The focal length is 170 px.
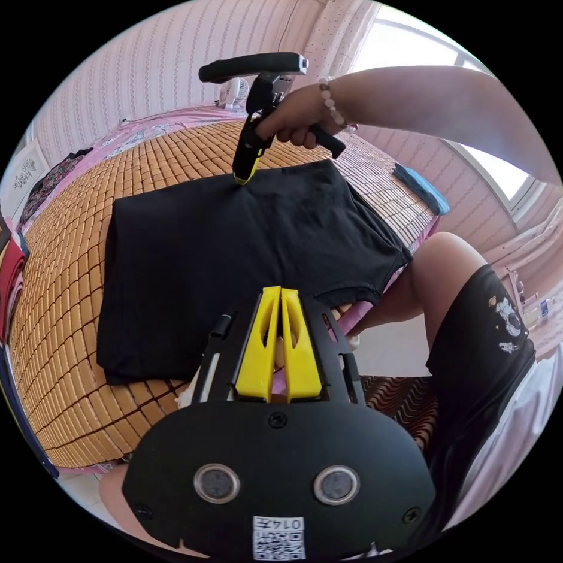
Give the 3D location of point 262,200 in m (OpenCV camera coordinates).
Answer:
(-0.038, -0.155, 0.305)

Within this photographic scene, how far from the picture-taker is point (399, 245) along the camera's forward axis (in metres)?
0.325

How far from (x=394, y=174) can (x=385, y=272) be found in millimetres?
747

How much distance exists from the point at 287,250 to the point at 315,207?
138mm

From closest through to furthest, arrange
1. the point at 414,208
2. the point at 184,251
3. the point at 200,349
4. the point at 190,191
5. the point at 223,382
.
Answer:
the point at 223,382
the point at 200,349
the point at 184,251
the point at 190,191
the point at 414,208

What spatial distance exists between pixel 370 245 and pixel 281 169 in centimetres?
29.1

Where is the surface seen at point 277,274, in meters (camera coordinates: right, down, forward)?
(-0.005, -0.010, 0.234)

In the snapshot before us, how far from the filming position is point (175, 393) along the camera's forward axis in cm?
14.3

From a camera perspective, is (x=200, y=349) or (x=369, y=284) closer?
(x=200, y=349)

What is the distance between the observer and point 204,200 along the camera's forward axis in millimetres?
281

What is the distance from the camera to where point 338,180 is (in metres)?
0.362

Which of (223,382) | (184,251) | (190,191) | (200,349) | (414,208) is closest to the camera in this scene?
(223,382)

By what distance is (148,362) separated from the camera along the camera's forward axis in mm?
148

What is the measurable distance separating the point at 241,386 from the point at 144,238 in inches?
11.35

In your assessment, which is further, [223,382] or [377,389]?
[377,389]

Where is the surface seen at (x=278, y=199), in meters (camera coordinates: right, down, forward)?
(-0.007, -0.163, 0.315)

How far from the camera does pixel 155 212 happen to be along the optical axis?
248mm

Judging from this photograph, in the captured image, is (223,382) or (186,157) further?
(186,157)

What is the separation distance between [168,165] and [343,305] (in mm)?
570

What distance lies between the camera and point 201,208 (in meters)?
0.270

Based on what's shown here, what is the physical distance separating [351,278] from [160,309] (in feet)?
0.917

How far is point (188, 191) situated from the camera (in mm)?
288

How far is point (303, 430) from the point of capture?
4.0 cm
